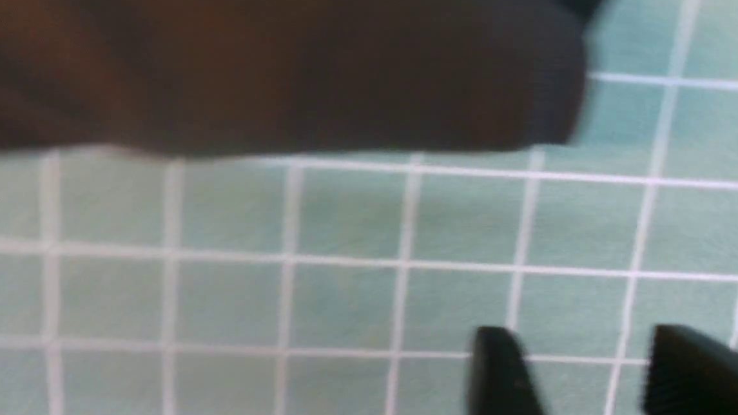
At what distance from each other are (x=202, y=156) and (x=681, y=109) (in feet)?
0.61

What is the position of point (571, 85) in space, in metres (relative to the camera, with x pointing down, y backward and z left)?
(-0.047, -0.225, -0.077)

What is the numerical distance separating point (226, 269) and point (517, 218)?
120mm

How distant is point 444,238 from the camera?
0.779 ft

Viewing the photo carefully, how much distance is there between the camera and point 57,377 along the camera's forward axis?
9.71 inches

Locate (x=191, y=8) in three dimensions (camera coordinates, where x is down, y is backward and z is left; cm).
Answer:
(-7.4, -21.8, 6.5)

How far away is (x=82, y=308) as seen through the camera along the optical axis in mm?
239

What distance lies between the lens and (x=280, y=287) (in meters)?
0.24

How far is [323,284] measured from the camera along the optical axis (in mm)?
240

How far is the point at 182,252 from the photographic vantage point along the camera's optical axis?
0.773 ft

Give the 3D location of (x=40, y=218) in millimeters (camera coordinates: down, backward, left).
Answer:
(4, -231, 129)

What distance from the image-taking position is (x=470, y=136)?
0.23 meters

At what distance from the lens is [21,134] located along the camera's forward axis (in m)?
0.23

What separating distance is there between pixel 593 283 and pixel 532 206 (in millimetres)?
42

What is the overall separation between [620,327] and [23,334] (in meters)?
0.25

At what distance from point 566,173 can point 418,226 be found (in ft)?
0.20

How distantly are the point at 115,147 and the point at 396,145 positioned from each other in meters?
0.11

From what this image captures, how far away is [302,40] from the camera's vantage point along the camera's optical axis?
8.69 inches
